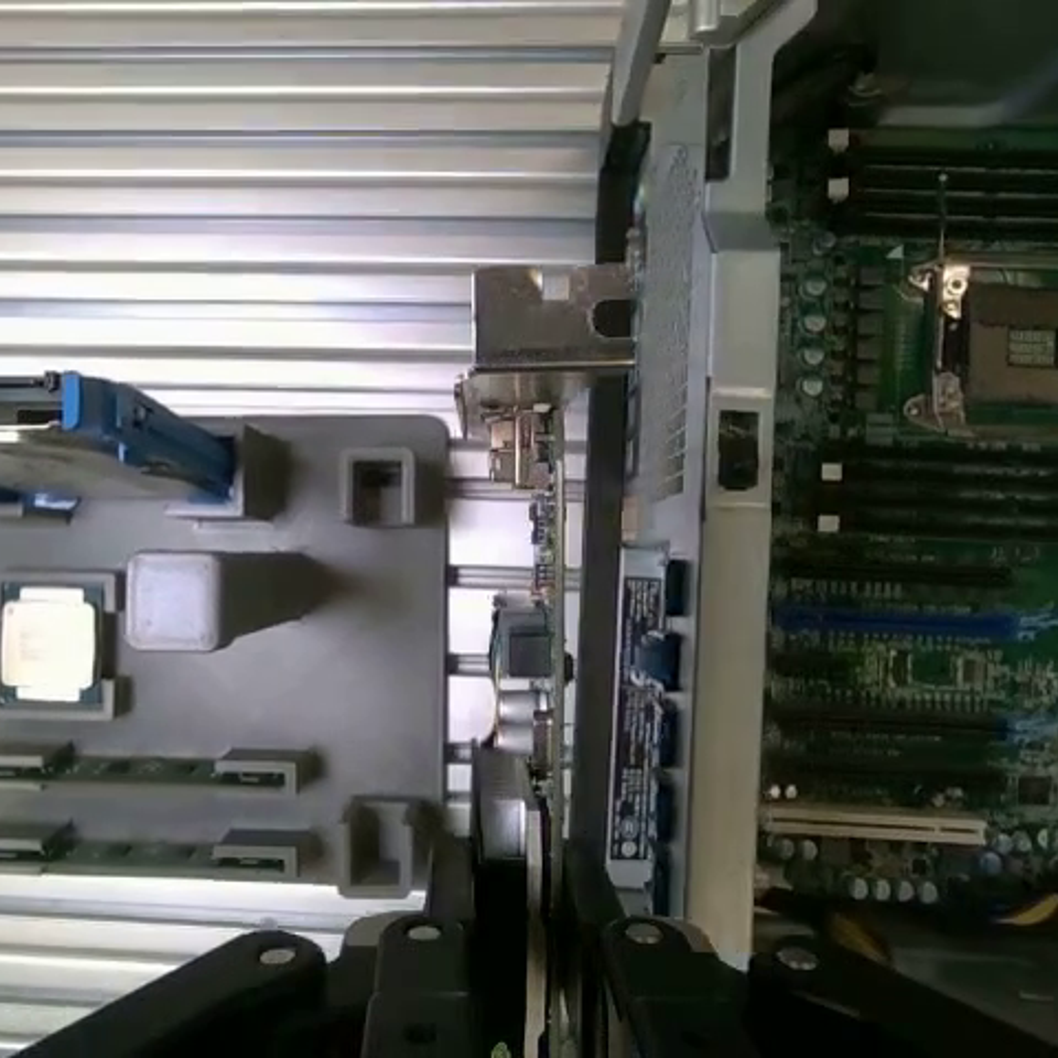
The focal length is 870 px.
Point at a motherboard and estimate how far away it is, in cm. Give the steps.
Location: (962, 710)
Opposite edges: (959, 133), (959, 902)
Size in the image = 902 - 133 = 769 px
True size ≈ 31.3 cm
Depth = focal length · true size / size in the image = 870 · 31.3 / 769 = 35.4 cm
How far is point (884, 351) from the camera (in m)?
0.353
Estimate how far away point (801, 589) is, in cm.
35.4
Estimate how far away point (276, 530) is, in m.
0.382
